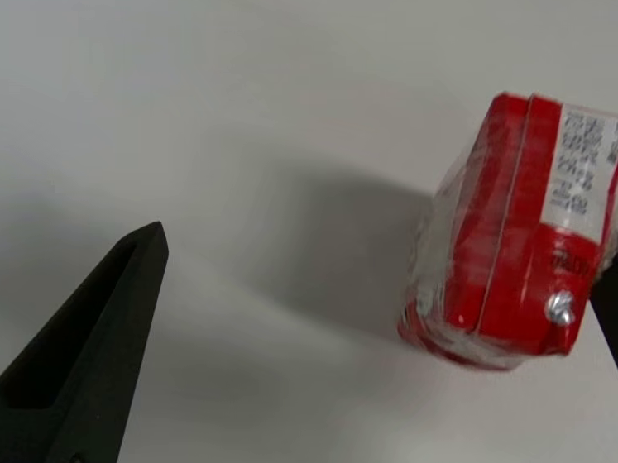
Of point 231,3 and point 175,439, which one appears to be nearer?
point 175,439

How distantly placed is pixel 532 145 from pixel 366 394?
0.346 ft

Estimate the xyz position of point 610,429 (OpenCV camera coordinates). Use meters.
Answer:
(0.097, 0.064, 0.163)

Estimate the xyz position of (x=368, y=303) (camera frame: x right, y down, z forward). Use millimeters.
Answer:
(21, 25, 183)

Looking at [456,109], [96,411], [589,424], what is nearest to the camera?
[96,411]

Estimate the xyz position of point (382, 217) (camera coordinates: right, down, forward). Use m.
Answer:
(0.026, -0.005, 0.190)

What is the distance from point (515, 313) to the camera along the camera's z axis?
93 mm

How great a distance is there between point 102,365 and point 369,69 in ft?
0.510

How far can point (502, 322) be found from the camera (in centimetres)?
9.3

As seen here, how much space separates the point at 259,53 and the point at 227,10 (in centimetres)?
2.4

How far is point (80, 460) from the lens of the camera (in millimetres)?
76

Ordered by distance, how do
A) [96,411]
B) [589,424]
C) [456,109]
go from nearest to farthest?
[96,411] < [589,424] < [456,109]

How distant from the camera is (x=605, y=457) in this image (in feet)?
0.528

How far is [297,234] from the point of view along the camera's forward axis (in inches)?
7.55

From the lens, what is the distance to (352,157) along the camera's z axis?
19.7 cm

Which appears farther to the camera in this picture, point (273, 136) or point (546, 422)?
point (273, 136)

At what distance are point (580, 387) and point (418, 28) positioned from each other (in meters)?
0.142

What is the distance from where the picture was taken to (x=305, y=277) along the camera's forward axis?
18.7cm

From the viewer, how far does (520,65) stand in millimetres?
198

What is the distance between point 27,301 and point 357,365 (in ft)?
0.401

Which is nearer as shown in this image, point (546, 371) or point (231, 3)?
point (546, 371)

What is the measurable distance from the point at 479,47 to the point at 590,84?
43 mm

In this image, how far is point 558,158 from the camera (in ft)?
0.324
